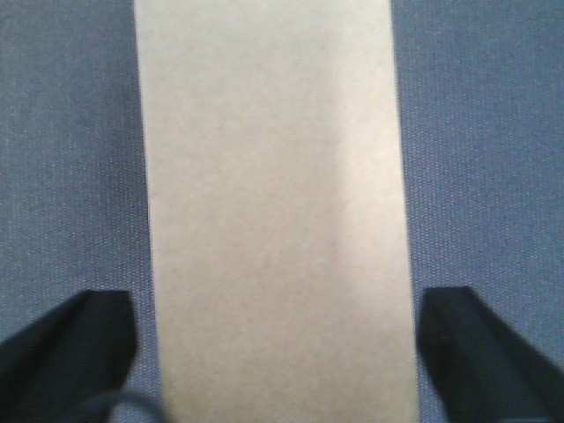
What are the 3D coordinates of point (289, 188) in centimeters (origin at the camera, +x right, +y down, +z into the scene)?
(0.3, -0.1, 8.9)

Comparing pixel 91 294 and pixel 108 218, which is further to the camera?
pixel 108 218

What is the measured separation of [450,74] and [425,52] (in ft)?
0.059

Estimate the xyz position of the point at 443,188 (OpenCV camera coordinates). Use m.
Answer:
(0.092, -0.002, 0.236)

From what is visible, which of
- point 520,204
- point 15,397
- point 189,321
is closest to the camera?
point 15,397

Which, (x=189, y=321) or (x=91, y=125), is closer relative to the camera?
(x=189, y=321)

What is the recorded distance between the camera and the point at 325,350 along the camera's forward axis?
0.088m

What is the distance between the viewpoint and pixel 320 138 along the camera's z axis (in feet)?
0.296

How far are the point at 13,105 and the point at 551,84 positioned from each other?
0.292 metres

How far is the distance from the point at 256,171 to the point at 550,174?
209 mm

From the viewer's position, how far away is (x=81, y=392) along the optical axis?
7.0 cm

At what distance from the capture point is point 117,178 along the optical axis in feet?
0.792

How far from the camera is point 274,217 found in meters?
0.089

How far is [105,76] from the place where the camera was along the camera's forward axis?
242 millimetres

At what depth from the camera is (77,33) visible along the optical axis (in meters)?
0.242

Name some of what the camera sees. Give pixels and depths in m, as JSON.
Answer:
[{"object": "plain brown cardboard package", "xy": [274, 212], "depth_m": 0.089}]

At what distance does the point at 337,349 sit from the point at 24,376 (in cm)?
5.6

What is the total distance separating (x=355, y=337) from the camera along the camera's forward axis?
3.48 inches
